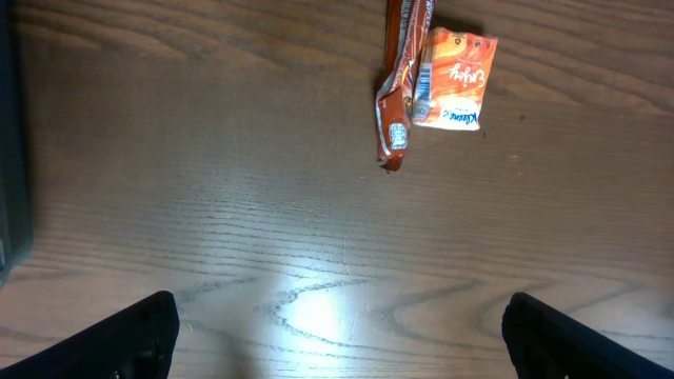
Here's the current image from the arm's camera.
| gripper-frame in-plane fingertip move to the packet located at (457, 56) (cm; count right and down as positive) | [+8.9, -5.0] |
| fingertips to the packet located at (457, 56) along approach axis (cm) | 20.4 |
